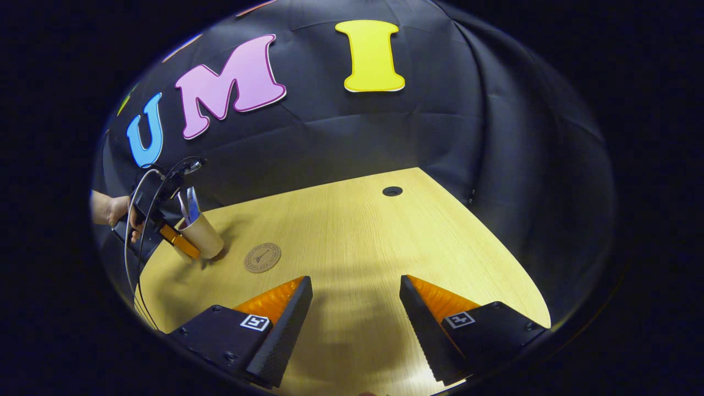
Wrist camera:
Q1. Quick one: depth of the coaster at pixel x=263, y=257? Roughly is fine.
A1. around 0.30 metres

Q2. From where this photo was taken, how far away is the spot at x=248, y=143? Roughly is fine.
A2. around 0.42 metres

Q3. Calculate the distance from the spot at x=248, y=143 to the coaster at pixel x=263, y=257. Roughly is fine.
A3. around 0.36 metres

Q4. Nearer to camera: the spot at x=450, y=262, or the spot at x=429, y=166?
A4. the spot at x=450, y=262

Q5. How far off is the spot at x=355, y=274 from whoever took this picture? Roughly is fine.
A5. around 0.24 metres

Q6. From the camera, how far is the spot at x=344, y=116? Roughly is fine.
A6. around 0.42 metres

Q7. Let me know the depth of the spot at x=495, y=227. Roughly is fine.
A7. around 0.43 metres

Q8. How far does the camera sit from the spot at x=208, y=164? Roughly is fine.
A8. around 0.43 metres

